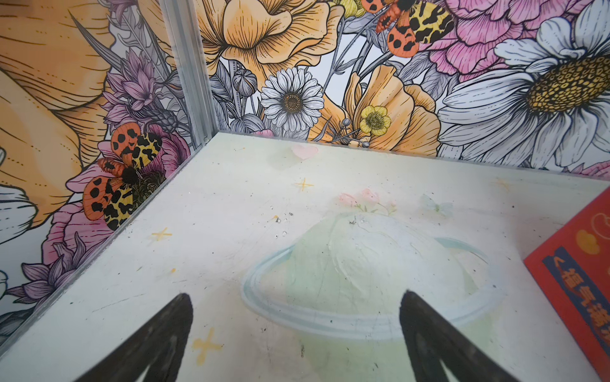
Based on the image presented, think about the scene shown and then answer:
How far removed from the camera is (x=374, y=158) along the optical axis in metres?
0.40

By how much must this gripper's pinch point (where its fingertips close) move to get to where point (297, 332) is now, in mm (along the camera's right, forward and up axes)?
(1, 91, -69)

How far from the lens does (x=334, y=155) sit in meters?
0.40

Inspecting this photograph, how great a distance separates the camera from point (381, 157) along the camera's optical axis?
400 millimetres

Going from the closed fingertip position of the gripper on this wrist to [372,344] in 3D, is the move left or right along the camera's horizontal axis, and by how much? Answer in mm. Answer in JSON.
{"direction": "right", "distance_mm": 64}

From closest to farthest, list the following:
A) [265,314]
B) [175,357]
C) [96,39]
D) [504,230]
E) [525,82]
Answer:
[175,357] < [265,314] < [96,39] < [504,230] < [525,82]

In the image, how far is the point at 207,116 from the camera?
1.522 feet

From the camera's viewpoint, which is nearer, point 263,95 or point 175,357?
point 175,357

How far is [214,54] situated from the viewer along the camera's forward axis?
1.338 feet

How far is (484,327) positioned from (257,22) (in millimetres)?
477

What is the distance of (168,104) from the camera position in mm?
384

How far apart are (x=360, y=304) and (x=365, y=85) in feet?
1.11

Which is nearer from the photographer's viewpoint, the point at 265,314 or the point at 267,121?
the point at 265,314

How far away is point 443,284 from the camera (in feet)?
0.72

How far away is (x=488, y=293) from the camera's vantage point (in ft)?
0.71

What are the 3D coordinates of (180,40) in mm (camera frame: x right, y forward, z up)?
(-204, 374, 235)

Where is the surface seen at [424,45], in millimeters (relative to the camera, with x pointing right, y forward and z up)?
(204, 341, 206)

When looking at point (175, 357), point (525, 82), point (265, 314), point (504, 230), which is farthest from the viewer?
point (525, 82)

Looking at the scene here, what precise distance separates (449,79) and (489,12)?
0.09m

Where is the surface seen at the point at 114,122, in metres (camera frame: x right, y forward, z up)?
(-0.248, 0.290, 0.079)

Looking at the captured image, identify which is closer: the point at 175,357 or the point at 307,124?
the point at 175,357

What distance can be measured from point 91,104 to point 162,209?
143 mm

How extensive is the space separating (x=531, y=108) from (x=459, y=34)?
18.0 cm

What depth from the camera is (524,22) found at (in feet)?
1.00

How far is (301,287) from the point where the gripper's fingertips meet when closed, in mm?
129

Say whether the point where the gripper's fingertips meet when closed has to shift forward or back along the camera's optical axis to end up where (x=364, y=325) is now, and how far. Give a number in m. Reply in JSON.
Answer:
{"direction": "forward", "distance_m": 0.097}

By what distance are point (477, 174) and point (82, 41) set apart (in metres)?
0.59
